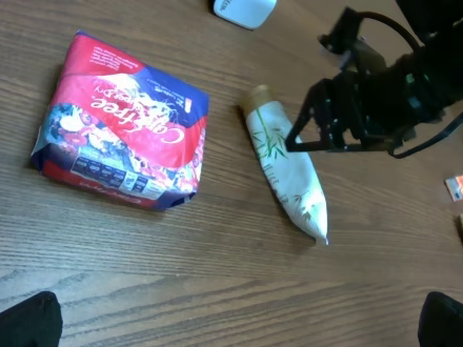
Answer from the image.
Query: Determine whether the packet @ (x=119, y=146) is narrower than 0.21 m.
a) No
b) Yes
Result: b
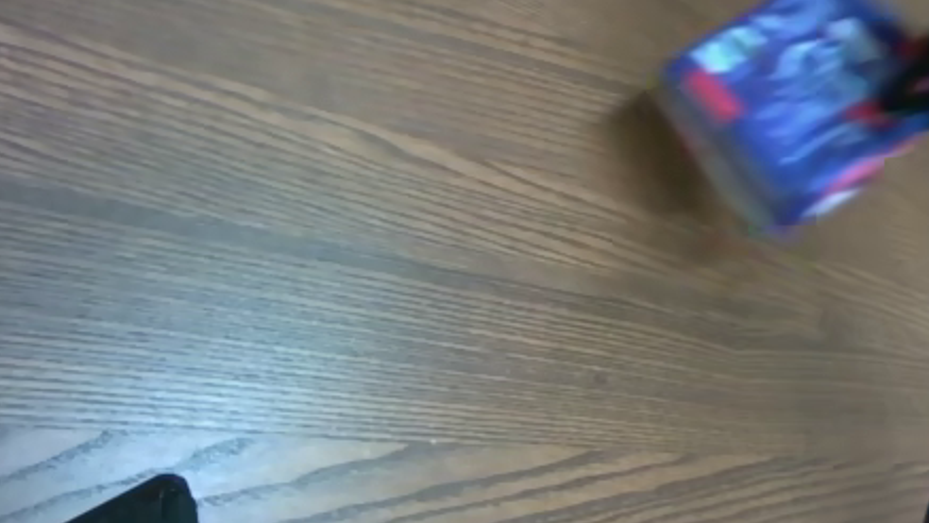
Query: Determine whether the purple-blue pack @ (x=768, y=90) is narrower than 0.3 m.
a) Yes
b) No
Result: a
